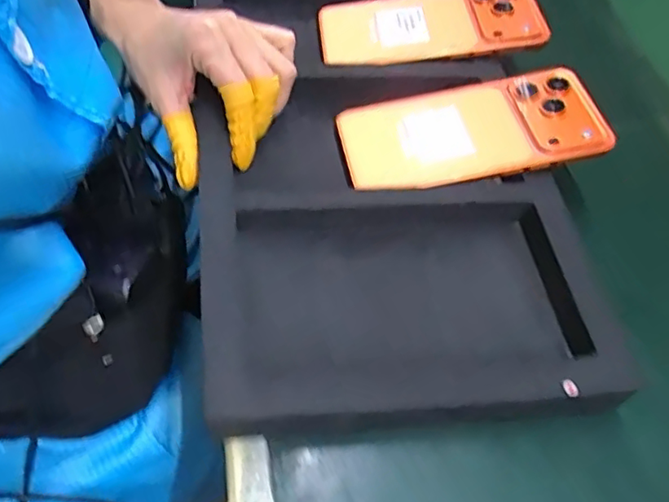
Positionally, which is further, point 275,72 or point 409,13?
point 409,13

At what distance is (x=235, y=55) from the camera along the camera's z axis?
0.34 meters

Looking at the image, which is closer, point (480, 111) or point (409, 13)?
point (480, 111)

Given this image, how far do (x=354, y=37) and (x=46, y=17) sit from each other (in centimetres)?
23.4

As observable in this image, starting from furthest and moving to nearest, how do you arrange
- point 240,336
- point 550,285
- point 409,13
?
point 409,13
point 550,285
point 240,336

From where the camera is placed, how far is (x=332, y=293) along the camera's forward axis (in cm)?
33.1

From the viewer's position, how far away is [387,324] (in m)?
0.33

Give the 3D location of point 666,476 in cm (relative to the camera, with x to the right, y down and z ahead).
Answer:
(17.2, 11.7, 31.0)

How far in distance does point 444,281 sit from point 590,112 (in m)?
0.14

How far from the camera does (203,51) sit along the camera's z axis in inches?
13.07

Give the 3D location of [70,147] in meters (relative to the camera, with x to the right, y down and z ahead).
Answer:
(-0.133, -0.052, 0.280)

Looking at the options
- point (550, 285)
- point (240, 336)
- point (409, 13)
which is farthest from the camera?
point (409, 13)

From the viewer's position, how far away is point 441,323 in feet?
1.09

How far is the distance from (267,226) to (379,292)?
7.6 cm

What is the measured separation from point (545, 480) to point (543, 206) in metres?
0.15

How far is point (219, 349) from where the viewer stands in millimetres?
279

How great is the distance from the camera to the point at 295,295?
1.057 ft

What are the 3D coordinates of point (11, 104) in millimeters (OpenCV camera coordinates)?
(-143, -65, 246)

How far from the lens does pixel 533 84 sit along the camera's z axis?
393mm

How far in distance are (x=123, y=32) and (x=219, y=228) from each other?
151mm

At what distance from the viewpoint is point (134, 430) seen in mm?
429

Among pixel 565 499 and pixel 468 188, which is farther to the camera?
pixel 468 188

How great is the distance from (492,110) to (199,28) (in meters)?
0.19
